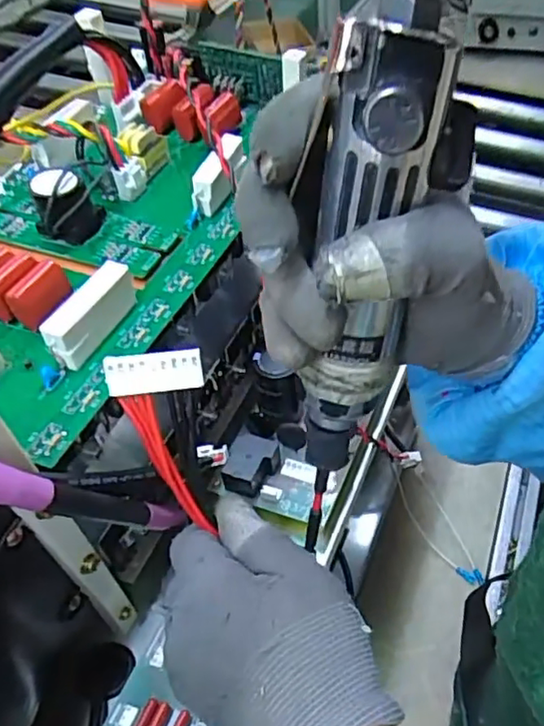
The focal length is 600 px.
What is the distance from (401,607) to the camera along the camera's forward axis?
59.4cm

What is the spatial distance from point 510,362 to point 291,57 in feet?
0.698

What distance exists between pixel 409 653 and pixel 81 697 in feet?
1.172

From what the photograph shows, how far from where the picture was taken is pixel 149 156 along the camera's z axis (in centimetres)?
36.2

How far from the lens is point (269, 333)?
9.11 inches

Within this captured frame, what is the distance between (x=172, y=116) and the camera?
0.395m

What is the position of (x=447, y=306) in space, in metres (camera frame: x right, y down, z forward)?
(0.067, -0.019, 0.220)

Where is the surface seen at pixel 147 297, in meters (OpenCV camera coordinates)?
(-0.054, -0.026, 0.304)

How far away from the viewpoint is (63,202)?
310mm

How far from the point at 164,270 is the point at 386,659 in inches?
17.56

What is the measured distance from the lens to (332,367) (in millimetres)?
243

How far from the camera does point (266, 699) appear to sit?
0.695 feet

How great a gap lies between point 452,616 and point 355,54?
1.830 feet

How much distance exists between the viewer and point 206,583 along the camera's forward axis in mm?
240

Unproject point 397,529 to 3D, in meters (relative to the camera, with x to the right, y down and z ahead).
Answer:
(0.147, 0.196, 0.655)

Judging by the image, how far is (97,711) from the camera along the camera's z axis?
0.319 meters
